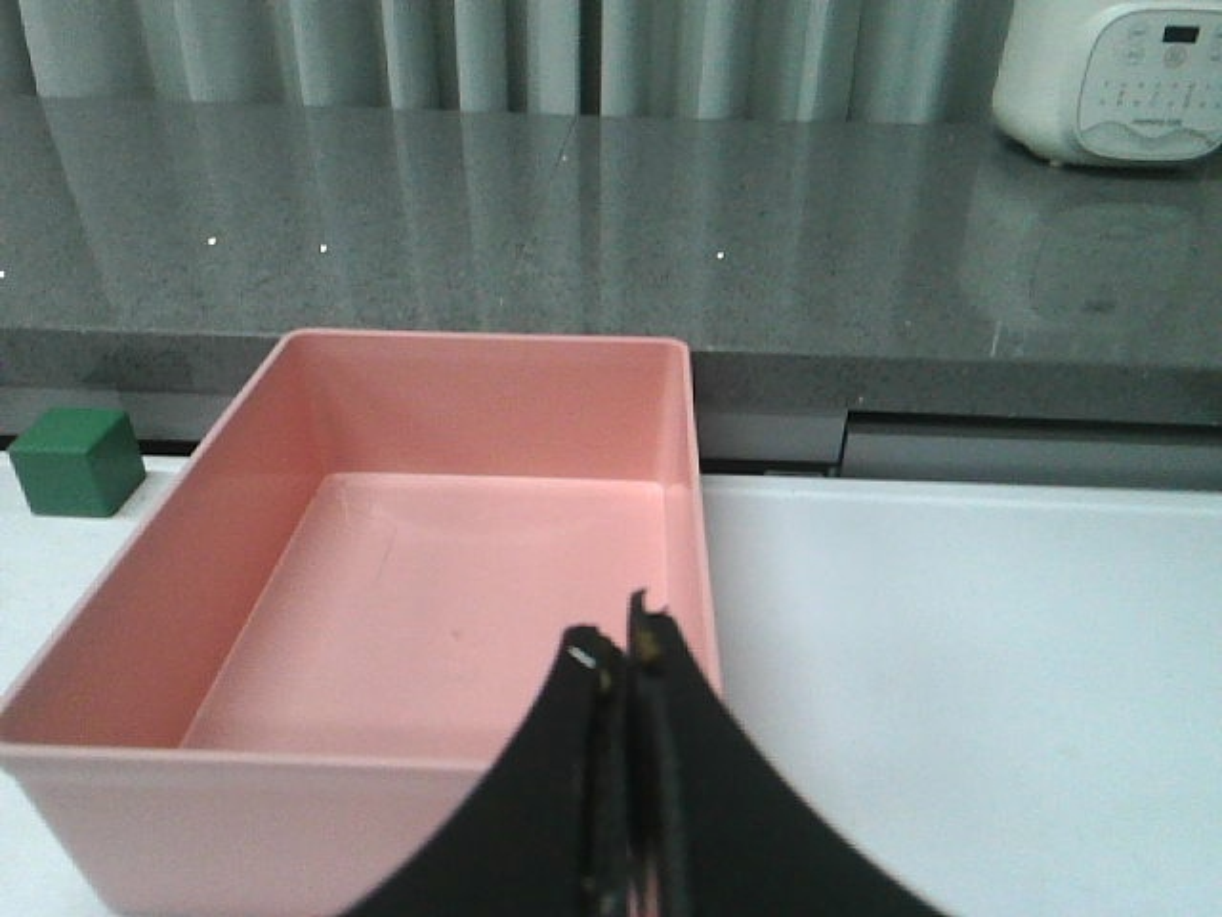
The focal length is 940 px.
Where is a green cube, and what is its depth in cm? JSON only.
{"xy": [79, 463], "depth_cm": 54.8}
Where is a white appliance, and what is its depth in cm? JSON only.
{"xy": [1104, 81], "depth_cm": 86.4}
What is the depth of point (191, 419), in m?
0.614
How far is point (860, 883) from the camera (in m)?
0.064
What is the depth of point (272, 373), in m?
0.529
